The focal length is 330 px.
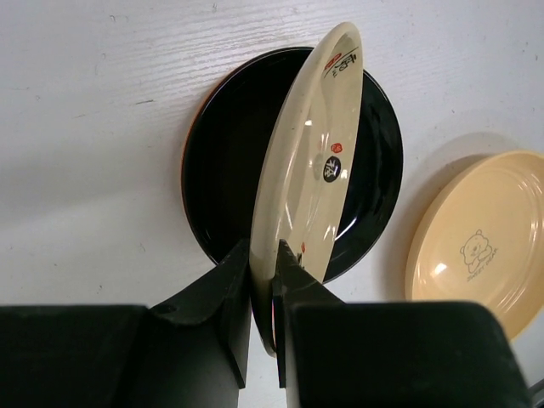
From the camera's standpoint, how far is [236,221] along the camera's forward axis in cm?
21.3

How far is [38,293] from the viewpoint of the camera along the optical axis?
0.19 metres

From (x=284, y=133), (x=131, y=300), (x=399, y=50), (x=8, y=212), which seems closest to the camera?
(x=284, y=133)

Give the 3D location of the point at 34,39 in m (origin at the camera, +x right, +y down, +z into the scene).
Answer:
(-0.117, -0.083, 0.161)

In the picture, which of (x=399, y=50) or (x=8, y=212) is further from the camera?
(x=399, y=50)

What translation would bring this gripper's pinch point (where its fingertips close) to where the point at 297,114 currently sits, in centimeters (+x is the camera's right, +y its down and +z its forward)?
(1.3, -4.7, -4.1)

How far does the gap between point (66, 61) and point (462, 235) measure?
12.59 inches

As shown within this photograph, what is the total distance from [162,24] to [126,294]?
0.16 meters

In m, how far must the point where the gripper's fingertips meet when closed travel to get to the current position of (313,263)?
0.07

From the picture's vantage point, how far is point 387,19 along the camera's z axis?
0.23 metres

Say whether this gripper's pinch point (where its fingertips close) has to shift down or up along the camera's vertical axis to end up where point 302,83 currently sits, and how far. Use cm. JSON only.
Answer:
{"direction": "up", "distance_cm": 5.9}

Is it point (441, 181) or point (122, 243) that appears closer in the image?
point (122, 243)

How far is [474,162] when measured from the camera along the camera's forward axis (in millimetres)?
262

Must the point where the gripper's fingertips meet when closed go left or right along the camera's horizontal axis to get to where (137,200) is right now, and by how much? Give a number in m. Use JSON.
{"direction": "left", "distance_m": 0.075}

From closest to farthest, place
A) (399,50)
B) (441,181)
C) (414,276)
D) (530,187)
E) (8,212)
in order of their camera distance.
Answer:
(8,212) → (399,50) → (414,276) → (441,181) → (530,187)

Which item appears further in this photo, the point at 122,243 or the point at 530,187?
the point at 530,187

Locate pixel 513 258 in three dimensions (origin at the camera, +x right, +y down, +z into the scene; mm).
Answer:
(240, 50, 330)

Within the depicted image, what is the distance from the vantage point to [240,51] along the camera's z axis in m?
0.20

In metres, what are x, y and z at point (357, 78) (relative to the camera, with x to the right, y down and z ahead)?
(0.046, -0.072, 0.184)

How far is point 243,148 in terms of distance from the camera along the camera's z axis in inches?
8.03

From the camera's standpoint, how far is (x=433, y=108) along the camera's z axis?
25.7 cm

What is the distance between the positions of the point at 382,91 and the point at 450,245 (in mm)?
160

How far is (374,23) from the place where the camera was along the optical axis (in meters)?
0.22

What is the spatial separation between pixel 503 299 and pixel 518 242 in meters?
0.06

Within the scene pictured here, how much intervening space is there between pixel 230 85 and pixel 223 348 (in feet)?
0.48

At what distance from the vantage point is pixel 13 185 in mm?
171

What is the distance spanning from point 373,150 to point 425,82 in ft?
0.24
